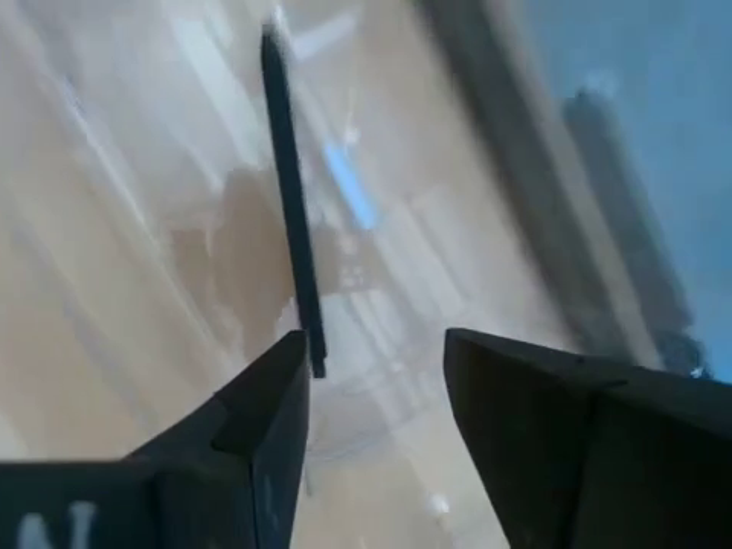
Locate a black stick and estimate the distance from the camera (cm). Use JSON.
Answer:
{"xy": [290, 199], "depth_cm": 21.8}

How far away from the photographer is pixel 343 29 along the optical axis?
21.5 cm

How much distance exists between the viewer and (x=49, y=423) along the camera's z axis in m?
0.21

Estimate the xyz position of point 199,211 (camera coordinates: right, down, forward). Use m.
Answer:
(-0.074, -0.028, 0.210)

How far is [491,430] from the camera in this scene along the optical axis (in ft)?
0.27

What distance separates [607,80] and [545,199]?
6.4cm

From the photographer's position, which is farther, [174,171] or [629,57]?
[629,57]

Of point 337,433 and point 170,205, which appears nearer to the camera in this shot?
point 170,205

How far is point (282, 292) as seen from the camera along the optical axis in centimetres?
22.3

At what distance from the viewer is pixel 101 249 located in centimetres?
20.3

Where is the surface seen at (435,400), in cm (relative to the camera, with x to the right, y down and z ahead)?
(3.4, 6.3, 24.7)

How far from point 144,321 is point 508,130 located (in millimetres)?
189

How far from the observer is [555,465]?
67mm

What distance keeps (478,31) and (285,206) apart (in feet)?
0.39

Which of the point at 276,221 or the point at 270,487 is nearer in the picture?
the point at 270,487

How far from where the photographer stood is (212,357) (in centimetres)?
21.9

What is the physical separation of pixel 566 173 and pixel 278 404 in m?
0.21

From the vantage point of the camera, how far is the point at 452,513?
0.26m
